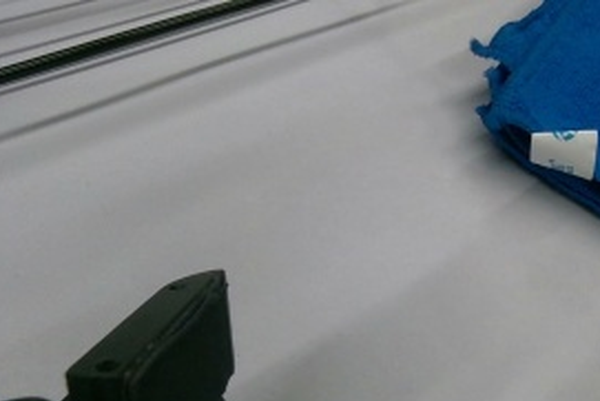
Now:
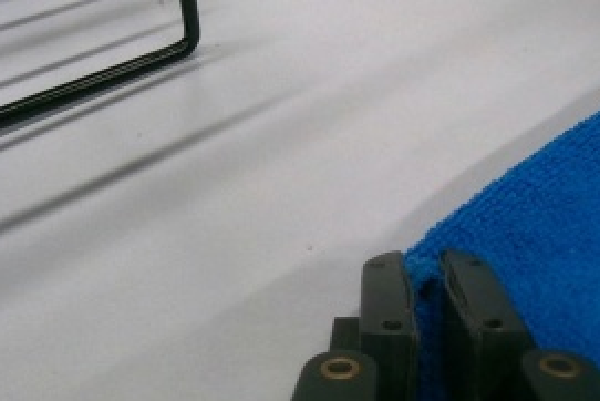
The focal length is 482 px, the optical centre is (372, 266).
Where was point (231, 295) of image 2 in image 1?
[413, 77]
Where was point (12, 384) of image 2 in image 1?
[315, 98]
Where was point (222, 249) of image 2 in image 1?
[405, 58]
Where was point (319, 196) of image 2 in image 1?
[453, 40]
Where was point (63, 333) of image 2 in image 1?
[334, 82]
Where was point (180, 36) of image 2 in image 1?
out of view
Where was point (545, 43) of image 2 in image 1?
out of view
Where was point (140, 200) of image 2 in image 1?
[359, 34]
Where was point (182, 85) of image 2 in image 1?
out of view
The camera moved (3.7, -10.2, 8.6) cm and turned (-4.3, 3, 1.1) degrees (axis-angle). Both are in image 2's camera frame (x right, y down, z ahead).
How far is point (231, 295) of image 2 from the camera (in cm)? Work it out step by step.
In image 1: (413, 77)
Lens distortion: small
With the camera's turn undone = (413, 77) rotated by (4.3, -3, -1.1) degrees = (385, 34)
Parallax in y = 34 - 295 = -261 px
Pixels from centre = 34 - 266 = -232 px
Depth = (focal length * move down - pixels from centre * move ahead) / parallax = (482 * (-10.2) - (-232) * 8.6) / (-261) = (-4916.4 - (-1995.2)) / (-261) = -2921.2 / (-261) = 11.2 cm
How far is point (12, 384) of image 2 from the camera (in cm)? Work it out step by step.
In image 1: (315, 98)
Lens distortion: small
With the camera's turn undone = (315, 98) rotated by (4.3, -3, -1.1) degrees = (283, 56)
Parallax in y = 56 - 384 = -328 px
Pixels from centre = 56 - 266 = -210 px
Depth = (focal length * move down - pixels from centre * move ahead) / parallax = (482 * (-10.2) - (-210) * 8.6) / (-328) = (-4916.4 - (-1806)) / (-328) = -3110.4 / (-328) = 9.5 cm
